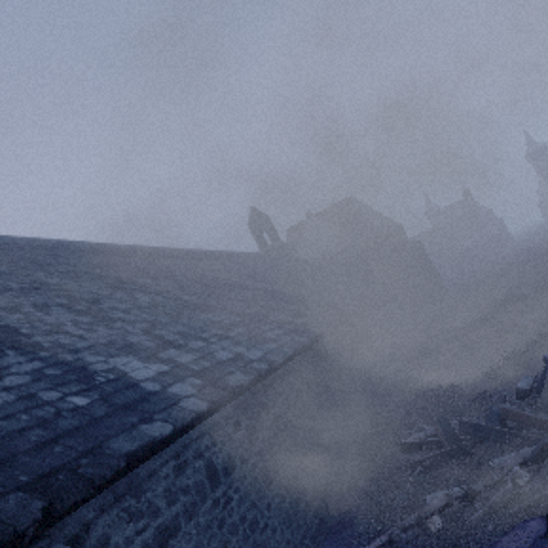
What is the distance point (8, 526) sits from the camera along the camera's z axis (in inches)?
158

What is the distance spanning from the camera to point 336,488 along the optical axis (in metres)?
11.6

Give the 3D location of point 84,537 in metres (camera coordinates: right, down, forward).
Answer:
(-1.55, 2.16, 4.85)

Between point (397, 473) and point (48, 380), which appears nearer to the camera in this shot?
point (48, 380)

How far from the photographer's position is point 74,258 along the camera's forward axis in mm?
17081

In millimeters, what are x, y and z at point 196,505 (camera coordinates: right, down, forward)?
(-873, 2583, 6650)

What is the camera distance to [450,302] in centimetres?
4712

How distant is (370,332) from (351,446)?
39.8ft

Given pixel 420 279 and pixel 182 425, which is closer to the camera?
pixel 182 425

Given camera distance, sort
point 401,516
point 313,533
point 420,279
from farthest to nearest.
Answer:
point 420,279 → point 313,533 → point 401,516

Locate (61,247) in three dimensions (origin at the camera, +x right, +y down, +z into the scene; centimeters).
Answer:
(-666, -79, 1876)

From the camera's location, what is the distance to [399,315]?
43.1 metres

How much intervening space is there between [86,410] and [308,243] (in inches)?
1871

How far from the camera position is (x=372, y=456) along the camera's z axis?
40.6 ft

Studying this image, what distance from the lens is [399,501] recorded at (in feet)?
30.6

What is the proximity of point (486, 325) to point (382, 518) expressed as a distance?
14379 mm

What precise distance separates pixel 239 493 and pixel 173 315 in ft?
18.0

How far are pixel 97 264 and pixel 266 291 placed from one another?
275 inches

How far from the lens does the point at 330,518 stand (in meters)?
10.5

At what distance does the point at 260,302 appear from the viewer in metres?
18.3

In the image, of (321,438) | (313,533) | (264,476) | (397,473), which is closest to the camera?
(264,476)

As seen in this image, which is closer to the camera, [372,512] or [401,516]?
[401,516]

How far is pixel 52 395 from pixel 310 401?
7.06 m
